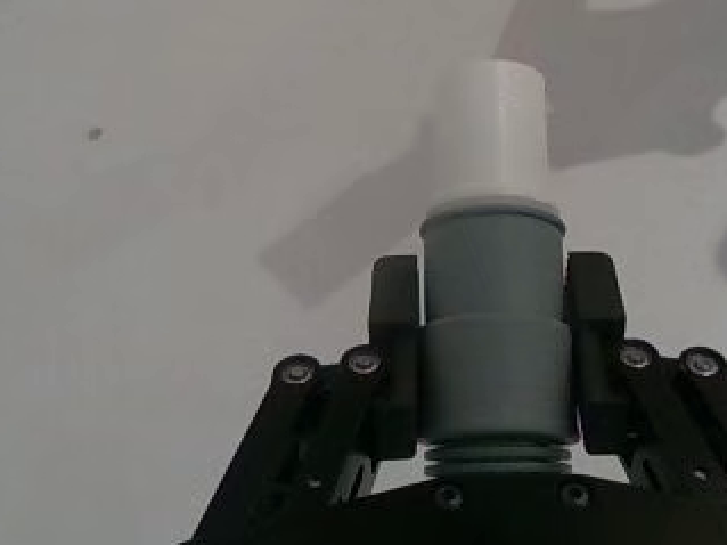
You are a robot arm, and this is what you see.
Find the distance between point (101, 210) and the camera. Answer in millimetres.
352 millimetres
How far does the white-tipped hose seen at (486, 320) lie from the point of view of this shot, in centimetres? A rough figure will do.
15 centimetres
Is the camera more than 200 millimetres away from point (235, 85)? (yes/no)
Yes
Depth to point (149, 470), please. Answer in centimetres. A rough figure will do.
30 centimetres
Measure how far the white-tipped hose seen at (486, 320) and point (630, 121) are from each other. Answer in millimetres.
208 millimetres
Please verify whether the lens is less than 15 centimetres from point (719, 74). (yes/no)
No
